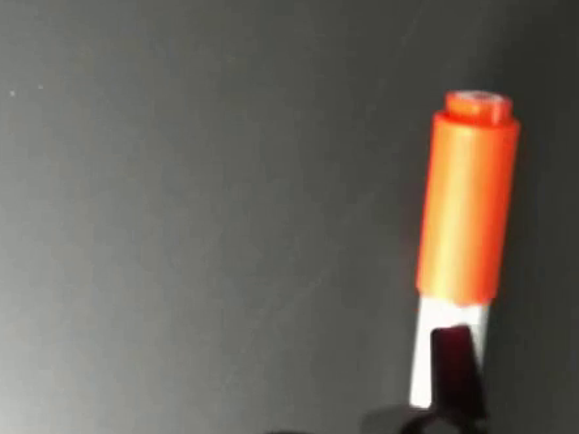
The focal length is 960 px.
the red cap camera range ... 22.3 cm.
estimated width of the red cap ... 1.9 cm.
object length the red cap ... 5.1 cm.
